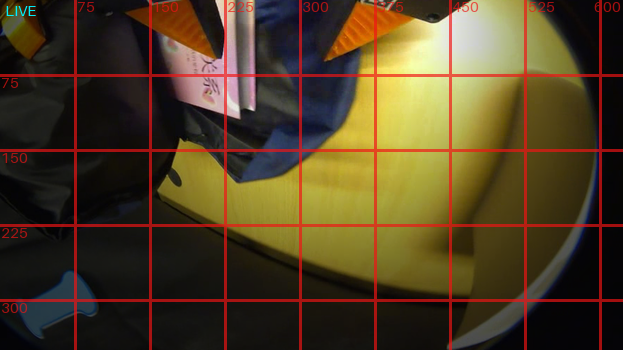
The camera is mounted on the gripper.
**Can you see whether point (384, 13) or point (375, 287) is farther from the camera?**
I'd go with point (375, 287).

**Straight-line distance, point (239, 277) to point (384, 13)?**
About 394mm.

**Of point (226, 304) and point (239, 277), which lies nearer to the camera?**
Point (226, 304) is closer.

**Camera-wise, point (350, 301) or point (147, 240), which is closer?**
It looks like point (350, 301) is nearer.

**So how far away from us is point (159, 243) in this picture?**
That's 358mm.

